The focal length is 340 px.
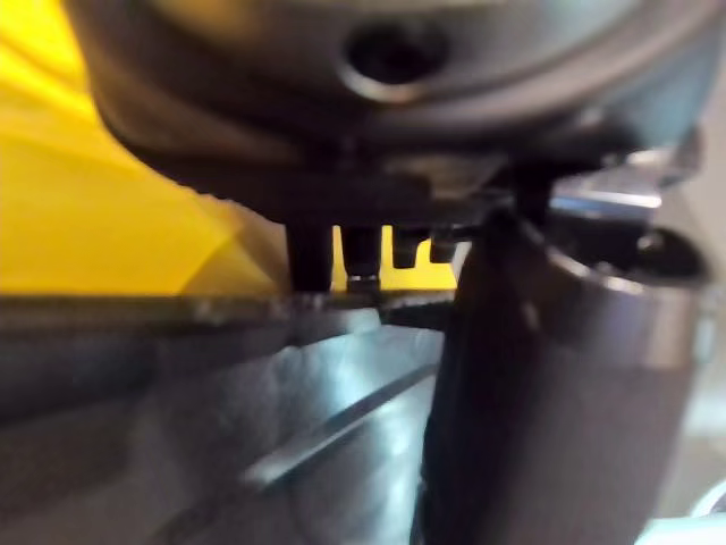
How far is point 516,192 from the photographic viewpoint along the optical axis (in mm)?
54

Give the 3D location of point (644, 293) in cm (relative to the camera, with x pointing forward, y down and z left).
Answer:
(3.9, 0.0, -3.1)

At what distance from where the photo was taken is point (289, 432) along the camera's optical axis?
0.078 metres

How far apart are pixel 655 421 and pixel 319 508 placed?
81mm

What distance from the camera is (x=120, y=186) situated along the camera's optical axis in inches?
3.69

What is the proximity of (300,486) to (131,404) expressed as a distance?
50mm

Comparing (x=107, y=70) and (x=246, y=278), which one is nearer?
(x=107, y=70)

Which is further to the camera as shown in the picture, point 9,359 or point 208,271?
point 208,271

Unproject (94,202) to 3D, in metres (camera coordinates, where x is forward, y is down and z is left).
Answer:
(0.086, -0.022, 0.073)

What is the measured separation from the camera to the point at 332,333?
81 mm

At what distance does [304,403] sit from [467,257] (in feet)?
0.164

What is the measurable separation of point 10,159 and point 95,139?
0.024 metres

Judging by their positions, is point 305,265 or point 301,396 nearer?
point 301,396

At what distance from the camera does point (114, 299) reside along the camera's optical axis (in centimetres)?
5.3

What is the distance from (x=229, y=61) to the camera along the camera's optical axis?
0.038 meters

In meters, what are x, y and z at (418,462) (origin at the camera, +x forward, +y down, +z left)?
(0.110, 0.056, -0.013)

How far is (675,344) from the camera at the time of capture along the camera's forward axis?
40mm

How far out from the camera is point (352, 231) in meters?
0.110

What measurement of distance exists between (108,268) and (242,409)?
0.171 feet

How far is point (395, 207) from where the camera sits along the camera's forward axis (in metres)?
0.062

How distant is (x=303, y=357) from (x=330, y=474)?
0.127ft

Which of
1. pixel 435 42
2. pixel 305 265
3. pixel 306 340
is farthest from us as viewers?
pixel 305 265

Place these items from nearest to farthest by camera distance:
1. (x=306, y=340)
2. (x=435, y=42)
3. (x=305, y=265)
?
(x=435, y=42) < (x=306, y=340) < (x=305, y=265)
